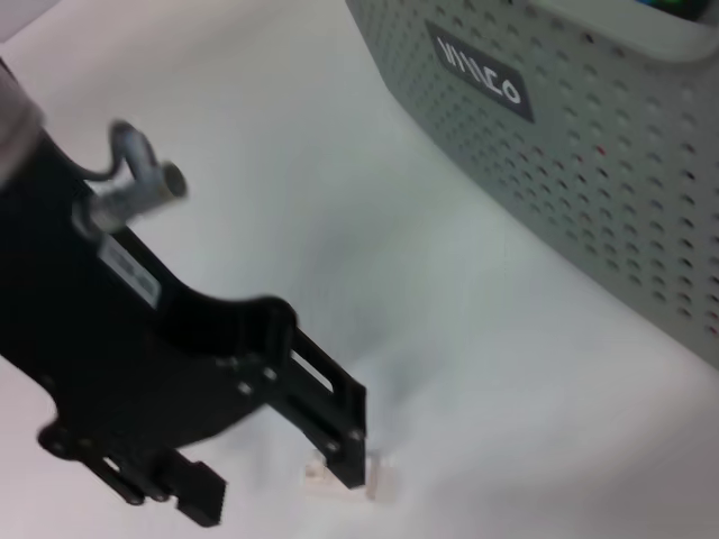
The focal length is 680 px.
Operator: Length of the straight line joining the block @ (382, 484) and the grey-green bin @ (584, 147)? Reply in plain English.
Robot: About 0.155 m, straight-line.
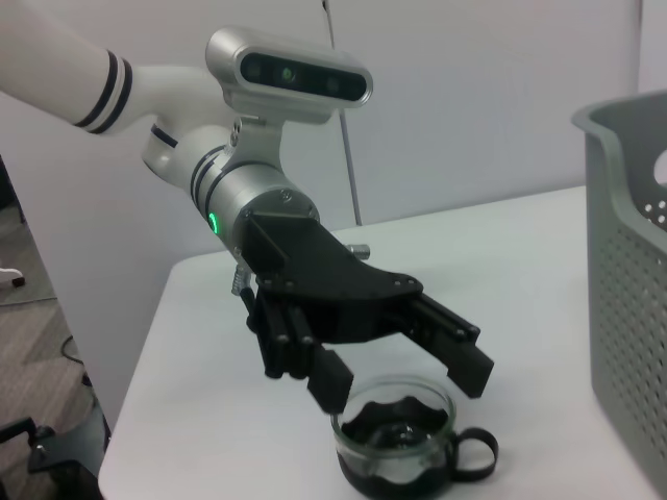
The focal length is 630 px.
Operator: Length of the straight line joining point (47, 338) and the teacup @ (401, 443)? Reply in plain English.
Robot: About 2.135 m, straight-line.
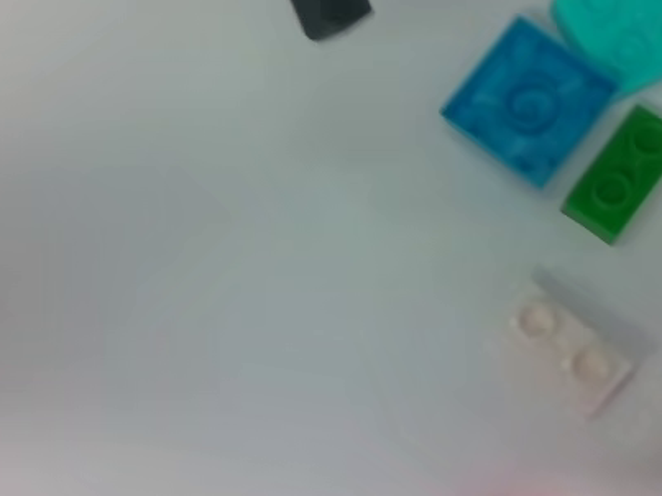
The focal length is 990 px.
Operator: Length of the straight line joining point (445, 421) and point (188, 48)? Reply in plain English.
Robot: About 0.120 m, straight-line.
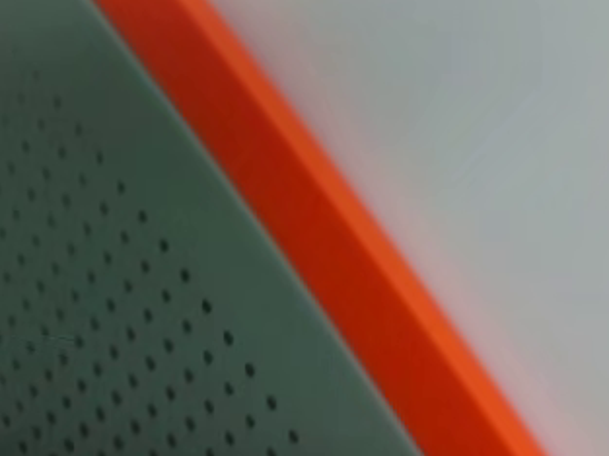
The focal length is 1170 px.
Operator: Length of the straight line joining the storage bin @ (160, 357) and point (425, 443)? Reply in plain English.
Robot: About 0.082 m, straight-line.
